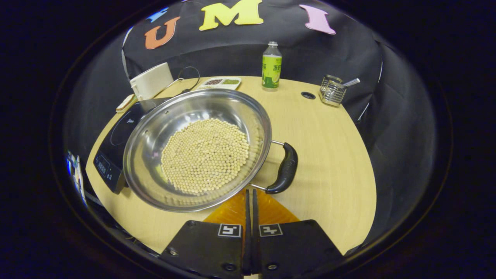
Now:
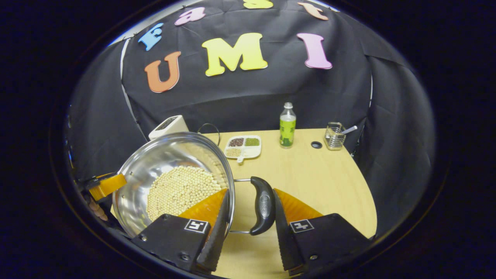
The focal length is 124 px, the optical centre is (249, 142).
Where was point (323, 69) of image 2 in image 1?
[326, 33]
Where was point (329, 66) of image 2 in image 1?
[333, 32]
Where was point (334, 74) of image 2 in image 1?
[339, 42]
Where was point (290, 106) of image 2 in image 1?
[274, 43]
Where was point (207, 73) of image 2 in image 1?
[200, 28]
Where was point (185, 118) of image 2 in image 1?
[171, 66]
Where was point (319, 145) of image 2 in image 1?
[311, 97]
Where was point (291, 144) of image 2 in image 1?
[276, 87]
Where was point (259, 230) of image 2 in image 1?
on the gripper
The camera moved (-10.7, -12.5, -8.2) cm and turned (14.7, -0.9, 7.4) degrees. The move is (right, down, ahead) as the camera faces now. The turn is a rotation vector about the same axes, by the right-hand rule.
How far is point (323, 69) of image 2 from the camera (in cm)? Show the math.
Match in image 1: (326, 33)
Lens distortion: too large to triangulate
Depth by eye ~ 50.0 cm
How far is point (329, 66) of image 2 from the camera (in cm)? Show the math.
Match in image 1: (333, 32)
Lens distortion: too large to triangulate
Depth by eye ~ 47.6 cm
